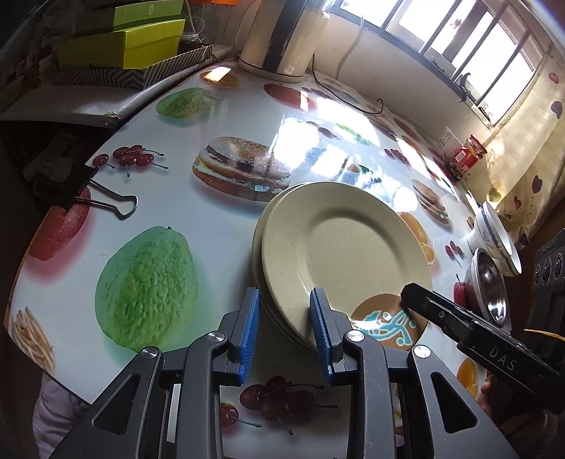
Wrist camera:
Q1. Need depth of point column 336, row 155 from the camera. Roughly is fine.
A1. 27 cm from the camera.

Q2. How far is point column 177, row 79 from where the picture was taken? Roughly is fine.
A2. It's roughly 30 cm from the lens.

Q3. how far between point column 281, row 292 and point column 303, row 316
Roughly is fine.
A3. Roughly 2 cm in a straight line.

Q4. Between point column 281, row 292 and point column 317, row 258, which is at greater depth?
A4. Point column 317, row 258 is further.

Q5. Taking point column 304, row 289 as the closer one, how much farther is point column 362, row 125? Roughly is fine.
A5. 24 cm behind.

Q6. Please tell me the depth of point column 303, row 316 as seen from the camera. Roughly is fine.
A6. Around 12 cm.

Q7. How far is point column 177, row 79 to point column 362, row 125? Roughly is fine.
A7. Around 35 cm, point to point.

